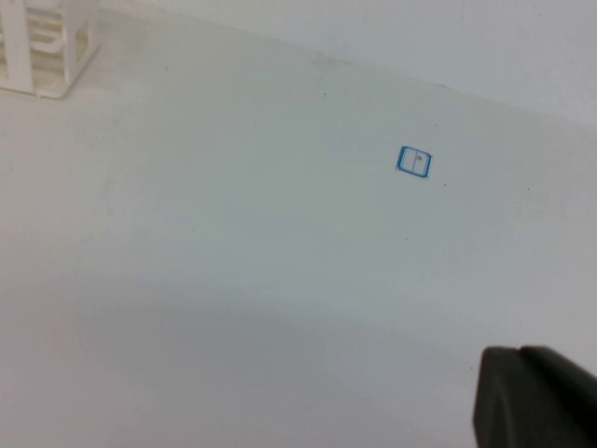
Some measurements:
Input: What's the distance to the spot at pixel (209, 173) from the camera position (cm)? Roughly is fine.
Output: 33cm
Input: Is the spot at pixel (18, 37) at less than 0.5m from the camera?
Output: yes
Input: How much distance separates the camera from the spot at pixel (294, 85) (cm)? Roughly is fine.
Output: 42cm
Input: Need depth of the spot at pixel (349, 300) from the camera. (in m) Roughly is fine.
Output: 0.29m
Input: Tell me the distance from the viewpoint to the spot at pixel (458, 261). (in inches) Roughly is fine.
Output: 13in
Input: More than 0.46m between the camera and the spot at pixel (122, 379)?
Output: no
